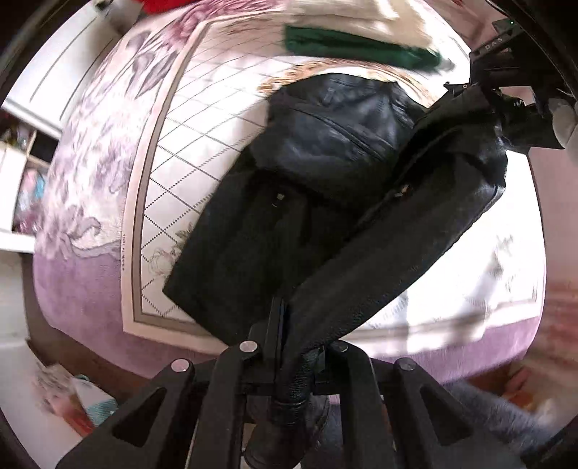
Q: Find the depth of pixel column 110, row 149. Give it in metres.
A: Around 0.339m.
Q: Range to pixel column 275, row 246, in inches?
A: Around 10.4in.
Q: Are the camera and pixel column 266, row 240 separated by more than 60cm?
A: Nope.
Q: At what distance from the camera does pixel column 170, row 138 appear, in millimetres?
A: Around 318mm.
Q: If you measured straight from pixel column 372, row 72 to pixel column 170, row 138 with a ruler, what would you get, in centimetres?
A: Around 39.0cm.
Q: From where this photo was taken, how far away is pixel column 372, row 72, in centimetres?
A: Around 30.7cm.
